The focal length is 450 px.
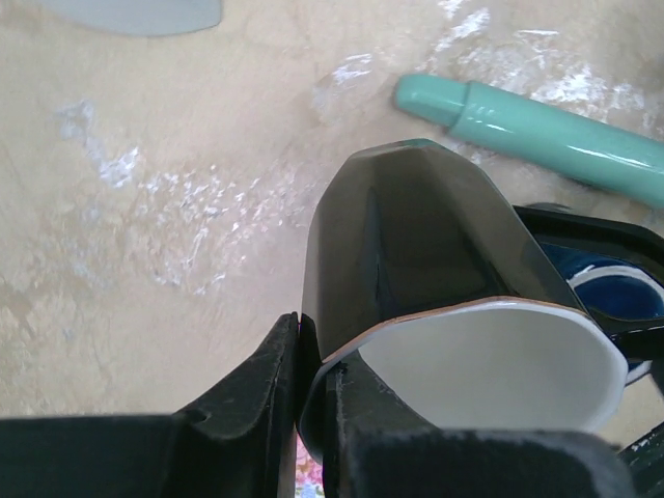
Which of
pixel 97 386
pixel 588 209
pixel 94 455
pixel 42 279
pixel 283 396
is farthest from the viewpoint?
pixel 97 386

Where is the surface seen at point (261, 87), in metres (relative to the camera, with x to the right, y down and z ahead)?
(-0.041, -0.096, 0.266)

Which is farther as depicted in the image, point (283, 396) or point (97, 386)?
point (97, 386)

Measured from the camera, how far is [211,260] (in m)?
0.303

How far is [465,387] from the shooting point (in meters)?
0.145

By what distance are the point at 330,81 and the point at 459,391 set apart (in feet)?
0.629

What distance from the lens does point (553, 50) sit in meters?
0.252

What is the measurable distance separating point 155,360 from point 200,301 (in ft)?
0.208

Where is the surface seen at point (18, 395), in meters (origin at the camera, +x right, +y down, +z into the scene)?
(-0.245, 0.115, 0.348)

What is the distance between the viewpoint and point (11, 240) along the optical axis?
306mm

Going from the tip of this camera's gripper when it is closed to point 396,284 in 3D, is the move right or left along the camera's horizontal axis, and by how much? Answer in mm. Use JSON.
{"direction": "right", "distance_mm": 20}

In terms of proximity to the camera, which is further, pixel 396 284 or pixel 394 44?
pixel 394 44

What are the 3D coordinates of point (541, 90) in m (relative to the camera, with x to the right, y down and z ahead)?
(0.123, -0.093, 0.259)

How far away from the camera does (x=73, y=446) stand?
3.2 cm

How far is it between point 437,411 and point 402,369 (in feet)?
0.057

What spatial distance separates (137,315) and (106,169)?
10.4 centimetres

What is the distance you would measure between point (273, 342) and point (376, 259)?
0.112ft

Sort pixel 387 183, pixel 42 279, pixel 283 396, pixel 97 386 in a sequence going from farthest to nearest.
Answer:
pixel 97 386, pixel 42 279, pixel 387 183, pixel 283 396

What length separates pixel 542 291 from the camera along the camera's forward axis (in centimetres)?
10.1

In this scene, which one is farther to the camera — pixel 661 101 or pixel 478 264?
pixel 661 101

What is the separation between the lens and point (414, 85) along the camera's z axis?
241mm

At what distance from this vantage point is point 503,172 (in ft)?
0.902

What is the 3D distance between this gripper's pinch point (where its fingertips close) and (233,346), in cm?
19.3

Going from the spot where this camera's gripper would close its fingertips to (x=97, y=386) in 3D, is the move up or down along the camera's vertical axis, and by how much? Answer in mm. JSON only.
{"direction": "down", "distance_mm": 80}

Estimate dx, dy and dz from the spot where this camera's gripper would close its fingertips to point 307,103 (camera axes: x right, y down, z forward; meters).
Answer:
(-0.009, -0.113, 0.119)

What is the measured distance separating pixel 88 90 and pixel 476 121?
22.9cm

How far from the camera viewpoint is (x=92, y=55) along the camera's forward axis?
0.265 metres
